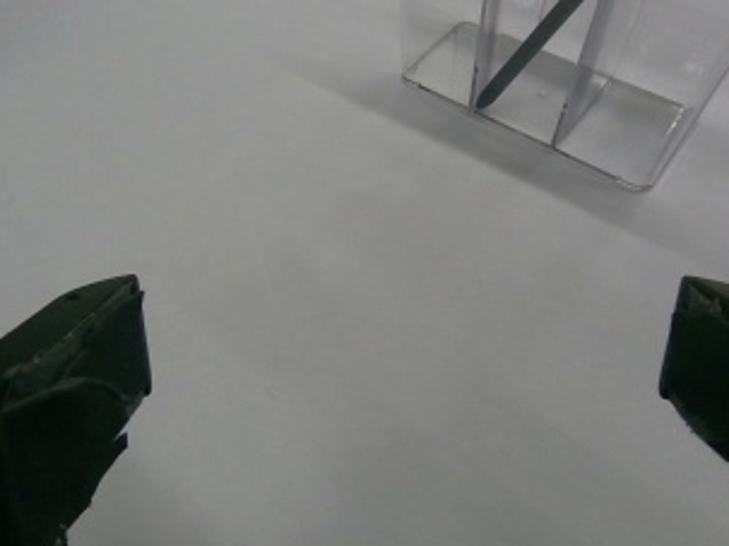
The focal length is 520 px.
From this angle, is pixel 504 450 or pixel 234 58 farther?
pixel 234 58

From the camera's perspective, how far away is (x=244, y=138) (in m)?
0.248

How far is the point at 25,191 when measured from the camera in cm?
24.0

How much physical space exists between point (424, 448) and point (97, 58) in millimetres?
272

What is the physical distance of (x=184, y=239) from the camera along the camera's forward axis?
220 mm

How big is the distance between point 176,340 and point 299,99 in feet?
0.439

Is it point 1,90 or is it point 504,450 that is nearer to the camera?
point 504,450

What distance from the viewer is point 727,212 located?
0.210m

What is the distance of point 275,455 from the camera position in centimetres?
17.3

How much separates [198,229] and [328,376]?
88 millimetres

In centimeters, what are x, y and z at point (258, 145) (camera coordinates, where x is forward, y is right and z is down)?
(24.5, -5.0, -6.0)

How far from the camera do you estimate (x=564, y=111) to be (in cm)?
20.9

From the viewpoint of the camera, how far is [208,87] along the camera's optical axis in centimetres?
26.9

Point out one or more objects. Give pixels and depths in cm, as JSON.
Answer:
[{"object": "holder", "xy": [588, 78], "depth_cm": 19.2}, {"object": "pen", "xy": [535, 42], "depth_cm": 19.4}]

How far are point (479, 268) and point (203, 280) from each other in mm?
110

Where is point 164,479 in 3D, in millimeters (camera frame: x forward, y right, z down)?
(172, -66, 69)

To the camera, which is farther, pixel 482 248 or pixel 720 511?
pixel 482 248

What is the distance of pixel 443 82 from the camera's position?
0.800 feet
